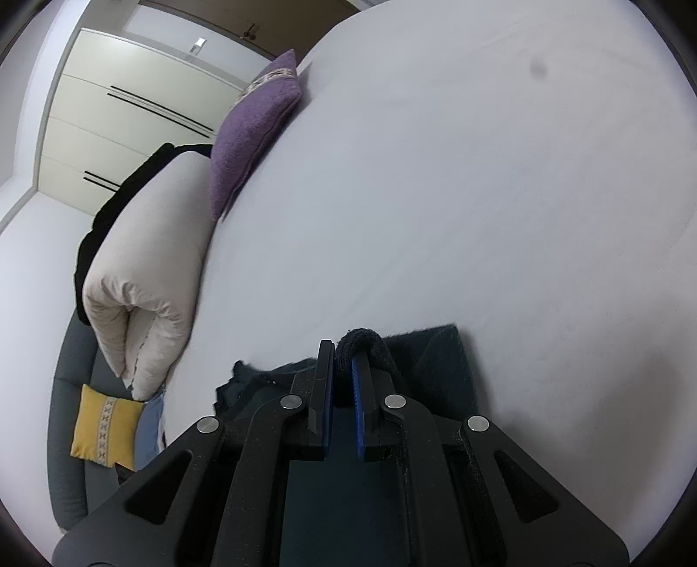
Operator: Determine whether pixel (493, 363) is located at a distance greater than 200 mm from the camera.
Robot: no
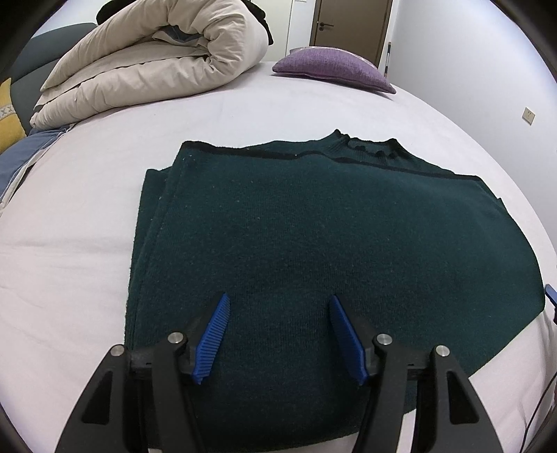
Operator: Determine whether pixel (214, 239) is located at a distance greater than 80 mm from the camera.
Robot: yes
